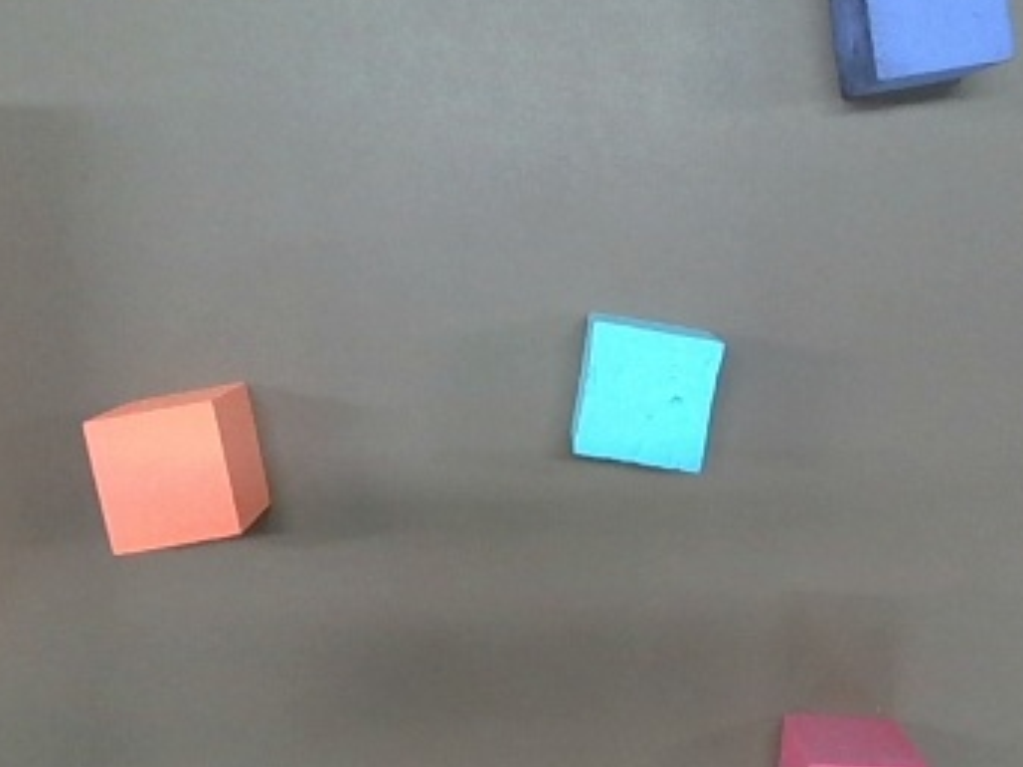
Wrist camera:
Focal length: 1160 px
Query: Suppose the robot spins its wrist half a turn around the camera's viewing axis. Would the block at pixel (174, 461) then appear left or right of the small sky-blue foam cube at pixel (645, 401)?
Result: right
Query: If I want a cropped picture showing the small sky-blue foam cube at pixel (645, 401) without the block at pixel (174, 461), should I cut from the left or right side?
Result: left
